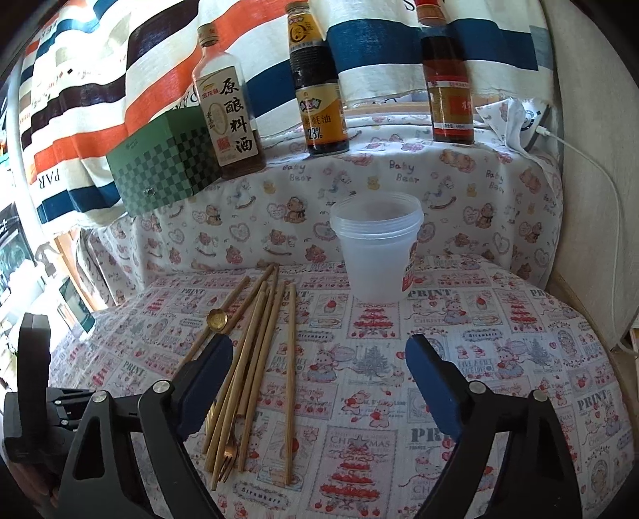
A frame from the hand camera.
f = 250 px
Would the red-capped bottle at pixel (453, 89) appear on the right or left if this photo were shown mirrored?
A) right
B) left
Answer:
B)
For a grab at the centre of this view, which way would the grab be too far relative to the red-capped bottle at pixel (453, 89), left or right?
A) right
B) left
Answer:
B)
